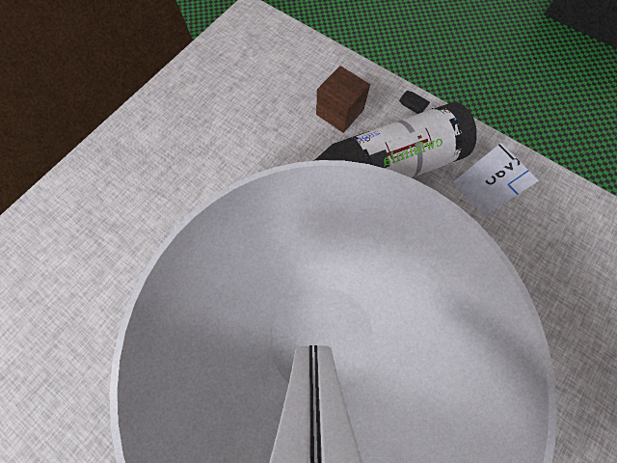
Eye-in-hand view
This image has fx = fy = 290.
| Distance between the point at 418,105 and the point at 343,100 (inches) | 3.6 |
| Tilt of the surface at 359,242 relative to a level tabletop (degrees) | 52 |
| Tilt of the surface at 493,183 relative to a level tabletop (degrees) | 57 |
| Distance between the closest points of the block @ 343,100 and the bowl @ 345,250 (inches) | 4.4 |
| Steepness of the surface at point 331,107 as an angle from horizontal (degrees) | 90 |
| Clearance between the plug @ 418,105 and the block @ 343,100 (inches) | 1.6 |
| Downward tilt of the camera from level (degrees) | 73 |
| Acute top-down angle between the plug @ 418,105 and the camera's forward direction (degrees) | 52 |
